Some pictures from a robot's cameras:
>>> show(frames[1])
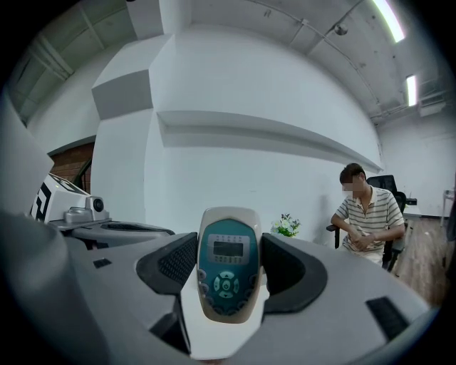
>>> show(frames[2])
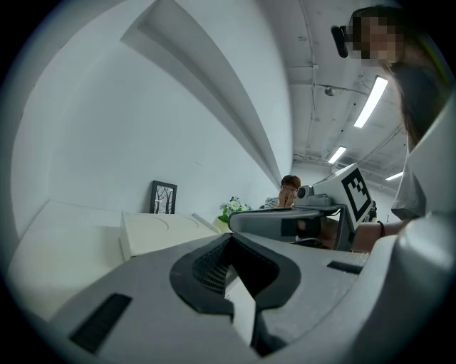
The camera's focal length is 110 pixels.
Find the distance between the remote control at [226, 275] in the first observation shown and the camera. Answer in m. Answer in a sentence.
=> The camera is 0.069 m from the remote control at [226, 275] in the first observation shown.
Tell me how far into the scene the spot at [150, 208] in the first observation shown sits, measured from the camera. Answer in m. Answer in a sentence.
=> I'd estimate 0.459 m.
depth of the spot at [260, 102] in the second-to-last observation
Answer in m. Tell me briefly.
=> Approximately 0.585 m.
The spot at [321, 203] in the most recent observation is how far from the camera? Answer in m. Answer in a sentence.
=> It's 0.105 m away.
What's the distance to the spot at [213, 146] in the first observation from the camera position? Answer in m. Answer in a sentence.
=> The spot at [213, 146] in the first observation sits about 0.684 m away.
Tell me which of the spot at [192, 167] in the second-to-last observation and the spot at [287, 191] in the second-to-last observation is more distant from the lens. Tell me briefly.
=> Looks like the spot at [287, 191] in the second-to-last observation.
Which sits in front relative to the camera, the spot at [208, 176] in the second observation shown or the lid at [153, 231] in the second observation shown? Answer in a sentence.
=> That would be the lid at [153, 231] in the second observation shown.
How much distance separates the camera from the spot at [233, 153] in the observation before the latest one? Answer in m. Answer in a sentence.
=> That's 0.709 m.
